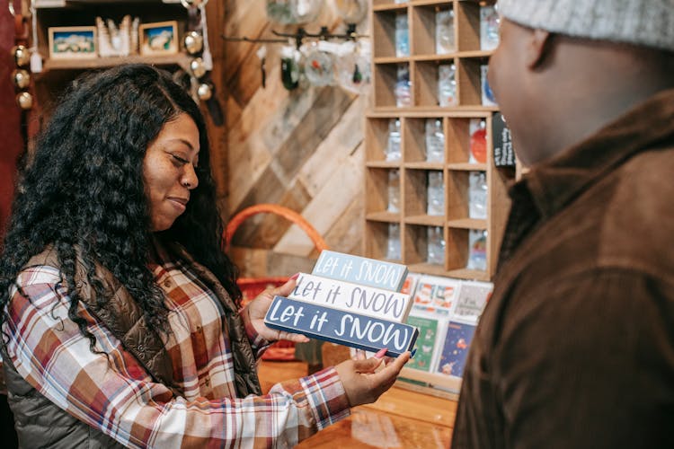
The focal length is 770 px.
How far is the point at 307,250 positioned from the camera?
3.42m

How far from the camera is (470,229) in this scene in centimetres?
270

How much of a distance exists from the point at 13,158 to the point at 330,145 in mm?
1278

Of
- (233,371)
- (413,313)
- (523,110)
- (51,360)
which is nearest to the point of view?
(523,110)

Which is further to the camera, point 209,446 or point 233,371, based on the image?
point 233,371

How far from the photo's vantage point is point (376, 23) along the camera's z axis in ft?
8.85

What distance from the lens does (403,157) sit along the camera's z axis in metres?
2.68

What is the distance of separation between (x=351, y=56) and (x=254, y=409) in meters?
1.81

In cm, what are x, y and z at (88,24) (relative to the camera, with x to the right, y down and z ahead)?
(-103, -83, 319)

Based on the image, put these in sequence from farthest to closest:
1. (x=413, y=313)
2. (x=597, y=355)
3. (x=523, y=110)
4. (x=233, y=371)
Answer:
1. (x=413, y=313)
2. (x=233, y=371)
3. (x=523, y=110)
4. (x=597, y=355)

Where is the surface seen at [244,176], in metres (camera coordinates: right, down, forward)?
(-0.43, -0.23, 3.59)

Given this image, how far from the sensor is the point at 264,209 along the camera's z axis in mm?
2875

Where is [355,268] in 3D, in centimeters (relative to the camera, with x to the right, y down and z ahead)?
(4, 10, 170)

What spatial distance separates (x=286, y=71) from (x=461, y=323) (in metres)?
1.33

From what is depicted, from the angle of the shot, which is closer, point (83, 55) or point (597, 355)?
point (597, 355)

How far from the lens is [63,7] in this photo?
9.92 feet

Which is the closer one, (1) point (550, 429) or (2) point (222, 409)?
(1) point (550, 429)

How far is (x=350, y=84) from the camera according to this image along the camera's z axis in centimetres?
310

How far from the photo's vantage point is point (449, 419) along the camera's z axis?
2.11 m

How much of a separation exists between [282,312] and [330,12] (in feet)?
6.07

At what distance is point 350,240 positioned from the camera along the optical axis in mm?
3307

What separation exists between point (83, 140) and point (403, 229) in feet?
4.48

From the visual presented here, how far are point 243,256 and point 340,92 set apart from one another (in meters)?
0.93
